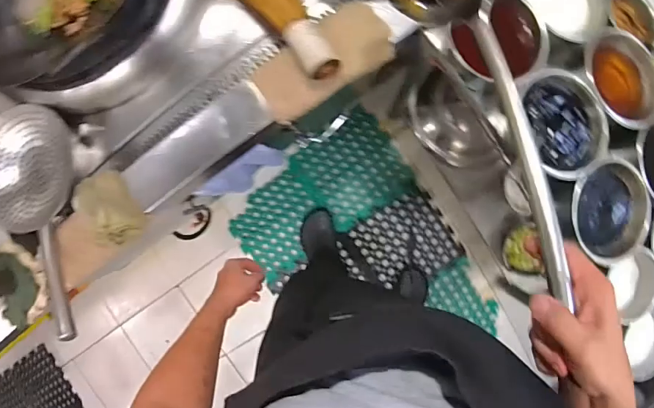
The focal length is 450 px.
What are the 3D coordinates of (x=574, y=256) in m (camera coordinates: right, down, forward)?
(0.213, 0.040, 0.341)

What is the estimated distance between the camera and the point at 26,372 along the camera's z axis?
53.14 inches

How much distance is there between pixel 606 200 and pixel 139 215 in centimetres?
72.3

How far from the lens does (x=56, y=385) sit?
4.454 feet

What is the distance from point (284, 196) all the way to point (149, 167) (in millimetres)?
756

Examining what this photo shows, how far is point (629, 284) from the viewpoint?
619mm

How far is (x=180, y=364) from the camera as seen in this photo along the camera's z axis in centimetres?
48.1

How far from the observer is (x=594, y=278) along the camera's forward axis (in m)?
0.33

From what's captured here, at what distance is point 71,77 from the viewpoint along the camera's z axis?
60.9 cm

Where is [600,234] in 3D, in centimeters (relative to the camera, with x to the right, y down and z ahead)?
(42.1, 3.7, 59.5)

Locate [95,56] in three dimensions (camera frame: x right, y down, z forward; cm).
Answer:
(-35.2, -23.9, 61.0)

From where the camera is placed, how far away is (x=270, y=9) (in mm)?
616

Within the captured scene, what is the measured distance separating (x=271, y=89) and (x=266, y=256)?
76.0cm

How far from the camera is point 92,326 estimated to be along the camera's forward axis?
1328 millimetres

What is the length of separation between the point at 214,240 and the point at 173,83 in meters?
0.62

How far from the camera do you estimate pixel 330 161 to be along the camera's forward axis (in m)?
1.36
